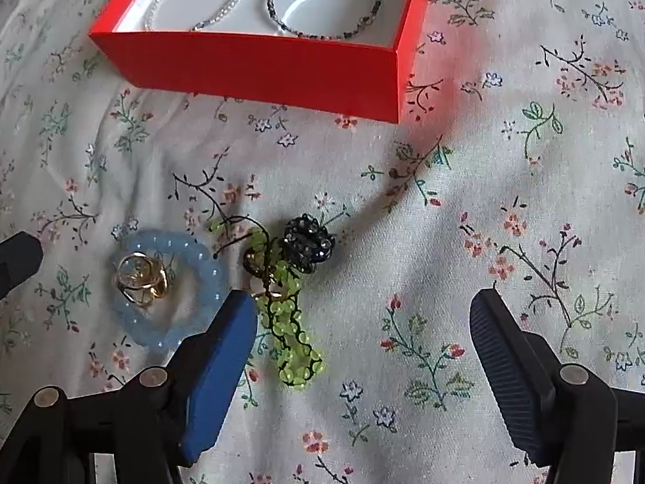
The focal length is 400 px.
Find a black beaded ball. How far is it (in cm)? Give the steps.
Location: (307, 243)
Edge pixels: (286, 224), (323, 261)
Apparent span = √((323 - 286)² + (261 - 224)²) = 52 px
Actual span ≈ 2.3 cm
Distance from the camera = focal length × actual span / apparent span = 400 × 2.3 / 52 = 17.7 cm
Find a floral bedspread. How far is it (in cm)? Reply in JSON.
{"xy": [642, 138], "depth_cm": 17.6}
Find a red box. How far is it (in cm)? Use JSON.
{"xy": [340, 77], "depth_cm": 17.3}
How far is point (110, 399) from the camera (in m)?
0.066
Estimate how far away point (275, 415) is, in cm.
15.5
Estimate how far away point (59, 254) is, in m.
0.189
